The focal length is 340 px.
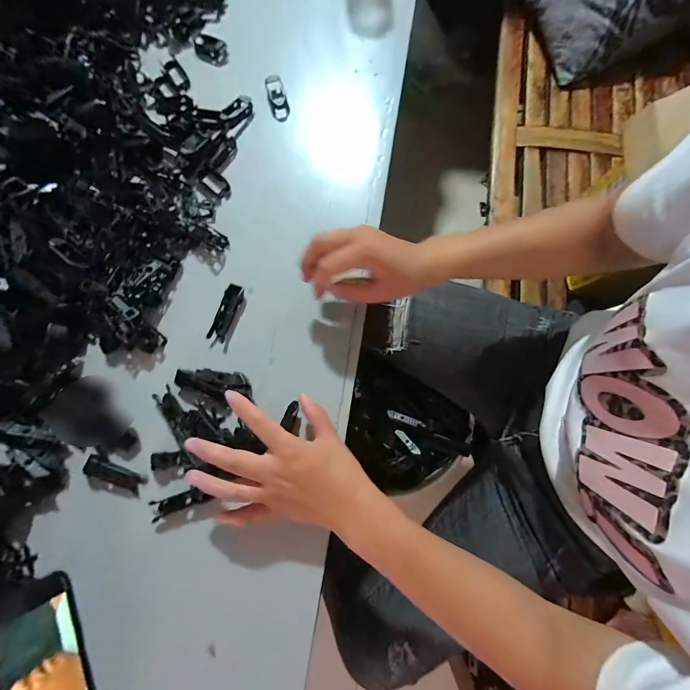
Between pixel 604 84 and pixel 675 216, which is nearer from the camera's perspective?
pixel 675 216

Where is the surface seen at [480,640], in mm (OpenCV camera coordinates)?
(106, 231, 262)

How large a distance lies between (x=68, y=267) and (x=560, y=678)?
0.59 meters

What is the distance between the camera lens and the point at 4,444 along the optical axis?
35.6cm

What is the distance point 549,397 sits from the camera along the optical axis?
0.39 meters

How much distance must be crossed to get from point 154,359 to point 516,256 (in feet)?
1.32

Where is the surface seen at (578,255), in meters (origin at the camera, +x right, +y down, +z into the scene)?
(0.238, -0.091, 0.342)

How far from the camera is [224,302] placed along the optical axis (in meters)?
0.38

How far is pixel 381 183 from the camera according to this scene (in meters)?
0.43

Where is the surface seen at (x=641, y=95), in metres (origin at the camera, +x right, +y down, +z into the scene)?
(0.622, -0.522, 0.703)

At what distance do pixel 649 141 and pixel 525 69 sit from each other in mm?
428

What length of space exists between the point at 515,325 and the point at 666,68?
2.286ft

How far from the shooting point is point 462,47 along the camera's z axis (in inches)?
38.63

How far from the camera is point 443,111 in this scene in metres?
1.04

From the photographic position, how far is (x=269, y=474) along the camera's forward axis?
28.7 centimetres

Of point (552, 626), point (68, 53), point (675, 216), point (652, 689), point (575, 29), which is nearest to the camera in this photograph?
point (652, 689)

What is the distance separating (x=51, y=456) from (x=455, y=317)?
1.645ft

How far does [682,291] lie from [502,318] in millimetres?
262

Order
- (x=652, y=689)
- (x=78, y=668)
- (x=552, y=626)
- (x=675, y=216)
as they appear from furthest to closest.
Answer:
(x=78, y=668) → (x=552, y=626) → (x=675, y=216) → (x=652, y=689)

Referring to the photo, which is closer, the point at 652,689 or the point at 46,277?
the point at 652,689

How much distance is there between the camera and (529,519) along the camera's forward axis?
1.428 feet

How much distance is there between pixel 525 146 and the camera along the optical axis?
2.264 feet
